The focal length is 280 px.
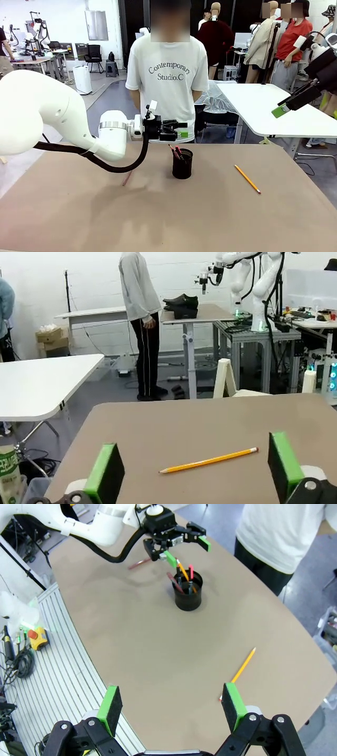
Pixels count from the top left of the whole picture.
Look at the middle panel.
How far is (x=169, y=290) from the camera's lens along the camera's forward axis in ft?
12.391

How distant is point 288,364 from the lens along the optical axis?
2562 millimetres

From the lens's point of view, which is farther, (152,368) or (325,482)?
(152,368)

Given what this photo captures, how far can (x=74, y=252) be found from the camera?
3.556 meters

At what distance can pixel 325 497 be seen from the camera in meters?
0.091

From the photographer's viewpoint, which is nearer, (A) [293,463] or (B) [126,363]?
(A) [293,463]

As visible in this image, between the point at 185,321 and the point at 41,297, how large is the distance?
277.3 cm

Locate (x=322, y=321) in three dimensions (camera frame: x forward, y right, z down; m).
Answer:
(2.142, 1.361, -0.499)

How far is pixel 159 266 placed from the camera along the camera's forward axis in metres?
3.663

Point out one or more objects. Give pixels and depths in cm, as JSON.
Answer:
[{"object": "yellow pencil", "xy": [209, 461], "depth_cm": 46.0}]

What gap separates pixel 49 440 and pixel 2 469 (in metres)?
0.843

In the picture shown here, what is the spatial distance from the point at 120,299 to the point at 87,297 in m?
0.501

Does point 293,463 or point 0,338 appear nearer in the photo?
point 293,463

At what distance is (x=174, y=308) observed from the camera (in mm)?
2130

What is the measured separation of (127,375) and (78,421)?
3.698 ft

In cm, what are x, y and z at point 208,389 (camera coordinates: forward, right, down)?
(279.2, 40.2, 12.1)

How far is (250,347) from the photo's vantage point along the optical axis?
296.5 centimetres

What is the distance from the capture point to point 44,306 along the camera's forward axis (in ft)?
12.475
